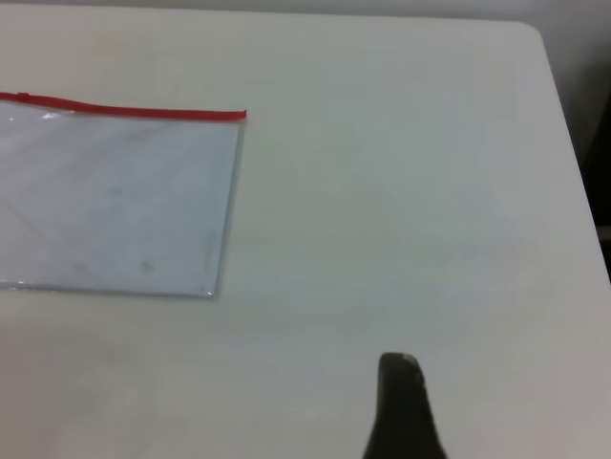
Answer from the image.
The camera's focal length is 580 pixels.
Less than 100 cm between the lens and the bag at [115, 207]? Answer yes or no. yes
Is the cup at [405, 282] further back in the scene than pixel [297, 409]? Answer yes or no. no cup in view
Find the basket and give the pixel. basket not found
